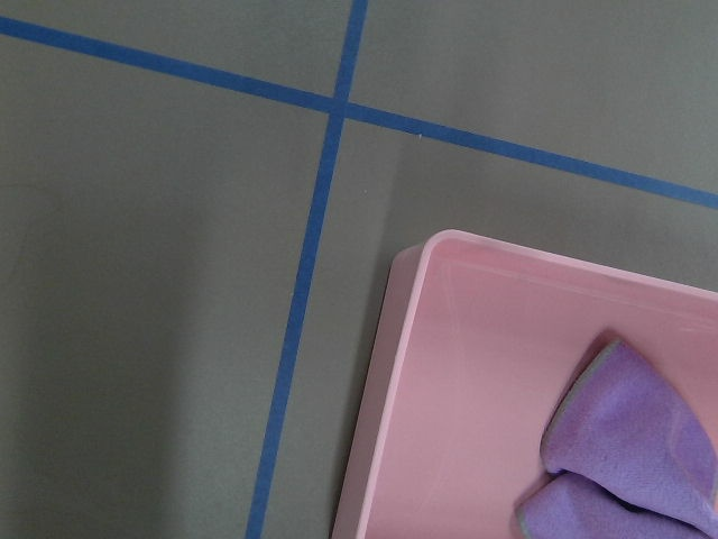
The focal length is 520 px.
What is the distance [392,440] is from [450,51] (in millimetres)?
264

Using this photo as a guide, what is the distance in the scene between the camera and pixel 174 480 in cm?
33.3

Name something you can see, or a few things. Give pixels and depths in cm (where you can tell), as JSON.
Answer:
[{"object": "pink bin", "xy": [383, 383]}, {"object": "crumpled purple cloth", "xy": [628, 437], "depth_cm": 34.4}]

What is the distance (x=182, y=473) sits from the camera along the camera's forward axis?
13.12 inches

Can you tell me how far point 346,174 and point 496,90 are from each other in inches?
4.67

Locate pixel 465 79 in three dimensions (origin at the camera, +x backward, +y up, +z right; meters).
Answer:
(-0.349, 0.127, 0.070)

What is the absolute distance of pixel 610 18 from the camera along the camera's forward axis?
363 mm

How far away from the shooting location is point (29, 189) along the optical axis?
1.020 ft

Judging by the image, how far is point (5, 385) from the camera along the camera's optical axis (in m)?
0.315

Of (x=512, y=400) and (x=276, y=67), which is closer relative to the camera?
(x=276, y=67)

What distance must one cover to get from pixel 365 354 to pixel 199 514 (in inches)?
5.86

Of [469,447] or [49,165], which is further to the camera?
[469,447]

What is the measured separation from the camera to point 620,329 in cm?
37.4

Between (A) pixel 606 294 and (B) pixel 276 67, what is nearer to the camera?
(B) pixel 276 67

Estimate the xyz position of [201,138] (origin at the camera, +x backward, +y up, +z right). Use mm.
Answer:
(-325, 81, -99)

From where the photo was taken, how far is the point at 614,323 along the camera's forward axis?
373 mm

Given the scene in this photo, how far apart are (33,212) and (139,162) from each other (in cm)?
6.9

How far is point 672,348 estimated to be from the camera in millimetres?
381
